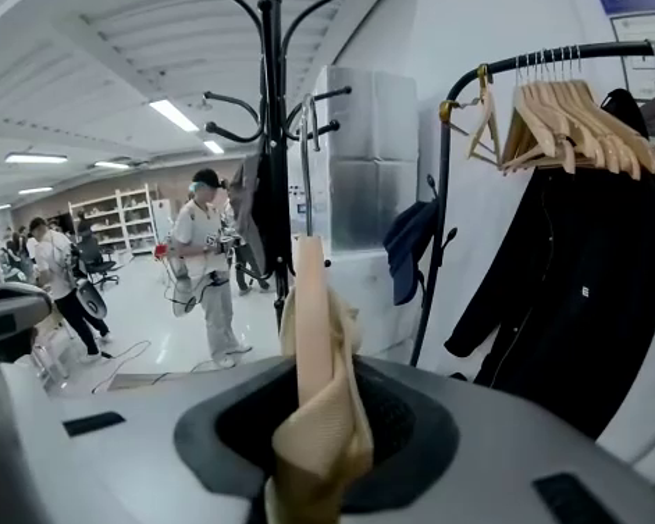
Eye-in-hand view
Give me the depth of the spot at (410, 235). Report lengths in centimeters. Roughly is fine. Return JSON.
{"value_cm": 52}
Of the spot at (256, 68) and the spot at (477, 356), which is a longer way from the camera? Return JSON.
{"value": "spot at (256, 68)"}
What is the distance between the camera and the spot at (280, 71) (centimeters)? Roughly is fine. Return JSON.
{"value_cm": 32}
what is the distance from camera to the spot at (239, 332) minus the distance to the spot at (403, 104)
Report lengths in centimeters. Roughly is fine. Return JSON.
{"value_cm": 166}
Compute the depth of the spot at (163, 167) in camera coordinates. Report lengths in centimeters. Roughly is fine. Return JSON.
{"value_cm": 418}
